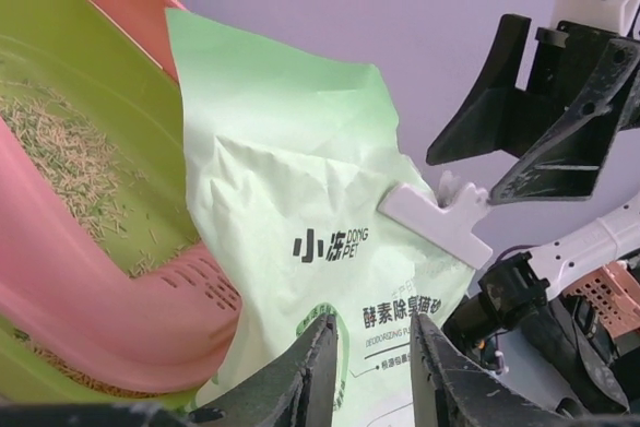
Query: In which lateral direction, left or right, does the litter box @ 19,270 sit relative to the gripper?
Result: Left, as far as I can tell.
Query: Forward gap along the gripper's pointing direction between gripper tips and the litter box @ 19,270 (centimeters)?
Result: 4.8 cm along the approach axis.
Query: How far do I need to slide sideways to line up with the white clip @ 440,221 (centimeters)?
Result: It comes to 4.1 cm right.
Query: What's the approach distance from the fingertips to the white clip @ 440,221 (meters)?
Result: 0.123 m in the pointing direction.
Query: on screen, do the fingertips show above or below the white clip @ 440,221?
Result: In the photo, the fingertips are below the white clip @ 440,221.
